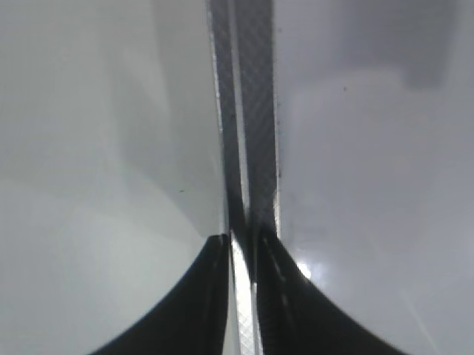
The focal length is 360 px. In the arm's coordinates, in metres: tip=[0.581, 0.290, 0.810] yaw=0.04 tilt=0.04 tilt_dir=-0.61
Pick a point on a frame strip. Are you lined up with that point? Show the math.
Frame strip: at (252, 110)
Spot straight below the gripper: (243, 251)
Gap right in the picture ≈ 0.002 m
Gap up in the picture ≈ 0.051 m
Picture right, in the arm's axes = (cos(yaw), sin(yaw)) = (cos(0.04), sin(0.04)) = (0.999, 0.040)
Picture up, in the arm's axes = (-sin(yaw), cos(yaw)) = (-0.040, 0.999)
Move = gap right × picture right + gap up × picture up = 0.002 × (0.999, 0.040) + 0.051 × (-0.040, 0.999) = (0.000, 0.051) m
New position = tip + move = (0.581, 0.290) + (0.000, 0.051) = (0.581, 0.341) m
Distance to move = √(0.000² + 0.051²) = 0.051 m
Lined up (within 0.02 m)? 0.051 ≥ 0.02, so no
